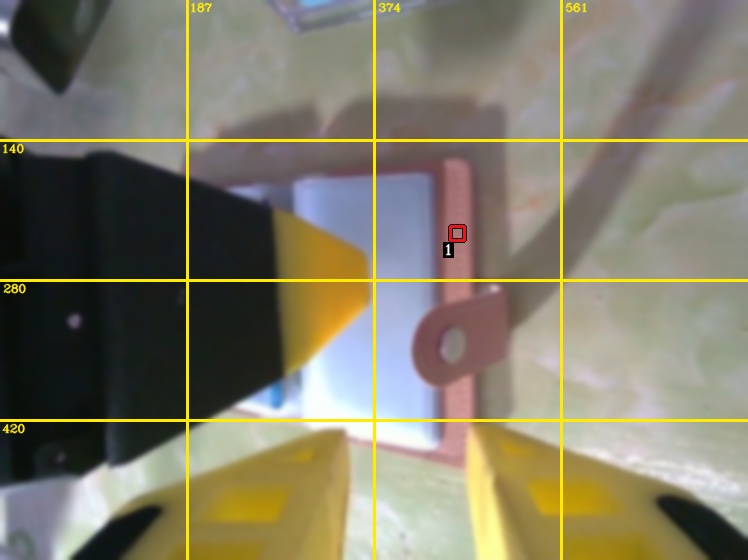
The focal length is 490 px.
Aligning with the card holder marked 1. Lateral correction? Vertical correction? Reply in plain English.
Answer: Roughly 1.8 cm right and 1.1 cm up.
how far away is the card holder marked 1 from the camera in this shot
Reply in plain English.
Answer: 16.2 cm, roughly.
